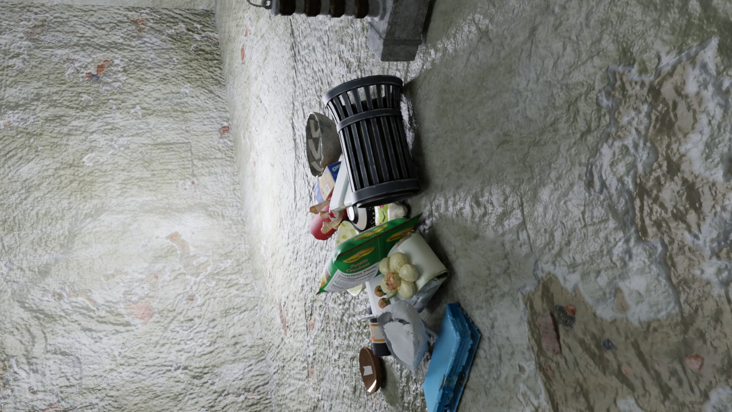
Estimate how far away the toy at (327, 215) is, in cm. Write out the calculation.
Opposite edges: (320, 226), (345, 213)
Actual span across the line of sight: about 7.1 cm
Span in pixels = sqrt((345 - 320)^2 + (226 - 213)^2) = 28 px
Focal length: about 520 px
Depth = focal length * actual span / span in pixels = 520 * 7.1 / 28 = 131.9 cm
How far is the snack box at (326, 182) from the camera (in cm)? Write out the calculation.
Opposite edges: (332, 163), (319, 202)
Actual span across the line of sight: about 11.3 cm
Span in pixels = sqrt((332 - 319)^2 + (202 - 163)^2) = 41 px
Depth = focal length * actual span / span in pixels = 520 * 11.3 / 41 = 143.3 cm
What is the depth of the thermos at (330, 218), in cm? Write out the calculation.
Opposite edges: (327, 200), (327, 239)
Actual span across the line of sight: about 10.8 cm
Span in pixels = 239 - 200 = 39 px
Depth = focal length * actual span / span in pixels = 520 * 10.8 / 39 = 144.0 cm
